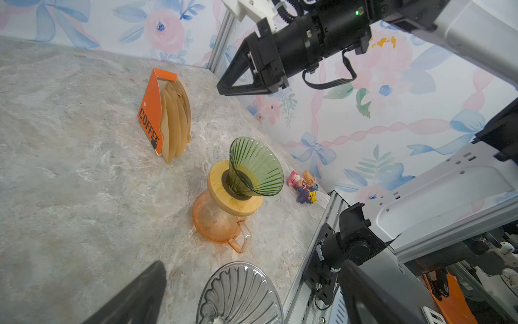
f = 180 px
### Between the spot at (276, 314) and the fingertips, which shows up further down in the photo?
the spot at (276, 314)

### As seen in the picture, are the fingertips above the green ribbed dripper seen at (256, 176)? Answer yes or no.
no

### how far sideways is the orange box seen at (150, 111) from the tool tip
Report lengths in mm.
left 211 mm

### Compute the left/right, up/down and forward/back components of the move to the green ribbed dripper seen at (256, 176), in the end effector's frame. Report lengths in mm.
right 6 mm / down 67 mm / forward 210 mm

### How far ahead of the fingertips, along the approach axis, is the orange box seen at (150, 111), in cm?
about 32.2 cm

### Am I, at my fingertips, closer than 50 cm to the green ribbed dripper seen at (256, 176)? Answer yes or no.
yes

